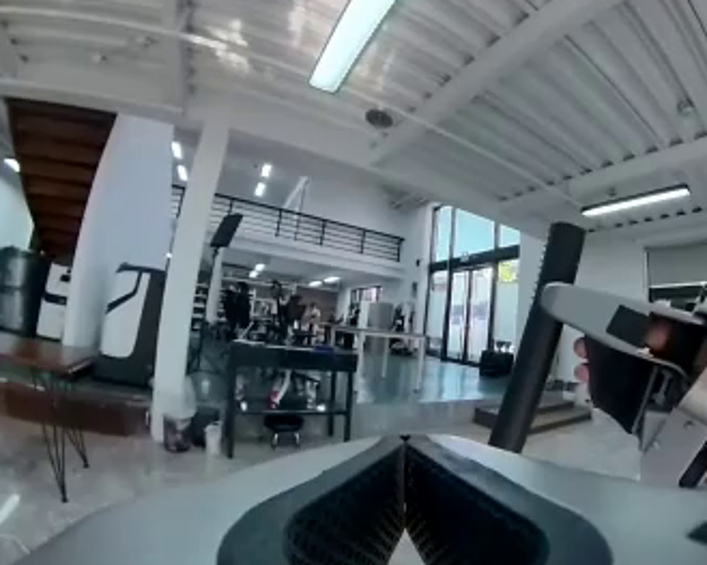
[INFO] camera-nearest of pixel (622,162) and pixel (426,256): pixel (622,162)
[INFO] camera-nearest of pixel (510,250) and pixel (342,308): pixel (510,250)
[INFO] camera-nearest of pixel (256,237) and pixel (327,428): pixel (327,428)
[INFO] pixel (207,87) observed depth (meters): 2.53
